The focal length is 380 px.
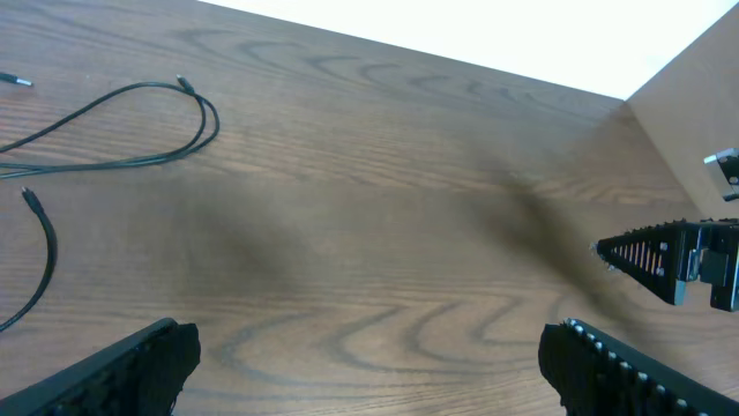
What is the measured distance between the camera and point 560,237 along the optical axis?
634 mm

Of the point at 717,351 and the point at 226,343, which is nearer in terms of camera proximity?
the point at 226,343

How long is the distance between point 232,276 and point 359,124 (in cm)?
31.4

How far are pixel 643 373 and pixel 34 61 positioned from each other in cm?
64.0

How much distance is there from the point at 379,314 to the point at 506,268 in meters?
0.223

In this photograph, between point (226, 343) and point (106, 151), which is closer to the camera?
point (226, 343)

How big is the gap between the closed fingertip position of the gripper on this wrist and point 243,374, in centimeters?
32.3

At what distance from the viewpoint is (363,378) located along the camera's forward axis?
0.403 metres

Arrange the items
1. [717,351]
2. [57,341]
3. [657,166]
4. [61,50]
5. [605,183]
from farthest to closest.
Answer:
[657,166]
[605,183]
[717,351]
[61,50]
[57,341]

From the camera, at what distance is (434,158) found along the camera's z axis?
62.2 cm

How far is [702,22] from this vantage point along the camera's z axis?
843mm

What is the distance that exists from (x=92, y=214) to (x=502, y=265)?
520 millimetres

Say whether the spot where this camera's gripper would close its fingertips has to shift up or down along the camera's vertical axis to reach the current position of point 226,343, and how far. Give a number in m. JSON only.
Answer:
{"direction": "down", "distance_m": 0.101}

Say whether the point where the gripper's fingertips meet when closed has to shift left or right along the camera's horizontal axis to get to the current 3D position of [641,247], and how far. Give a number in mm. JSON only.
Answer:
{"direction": "right", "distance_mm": 238}

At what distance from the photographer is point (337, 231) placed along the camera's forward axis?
485mm

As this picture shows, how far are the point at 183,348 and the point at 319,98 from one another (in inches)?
21.48

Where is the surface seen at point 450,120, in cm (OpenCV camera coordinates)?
(14.4, -16.2, 69.2)

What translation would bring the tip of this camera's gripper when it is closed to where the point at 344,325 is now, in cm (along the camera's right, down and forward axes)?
(-3.1, 9.9, 33.0)

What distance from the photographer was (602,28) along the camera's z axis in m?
0.812

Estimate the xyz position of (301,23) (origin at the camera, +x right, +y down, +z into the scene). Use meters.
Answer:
(-0.129, -0.338, 0.684)

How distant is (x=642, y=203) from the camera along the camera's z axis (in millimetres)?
780

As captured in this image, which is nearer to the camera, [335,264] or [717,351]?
[335,264]

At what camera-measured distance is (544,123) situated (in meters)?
0.806

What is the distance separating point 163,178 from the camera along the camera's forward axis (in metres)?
0.437

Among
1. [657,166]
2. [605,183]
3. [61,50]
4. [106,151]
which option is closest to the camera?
[106,151]

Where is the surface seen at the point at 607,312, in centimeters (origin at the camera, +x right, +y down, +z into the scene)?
(36.9, 16.3, 58.2)

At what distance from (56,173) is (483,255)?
0.536 metres
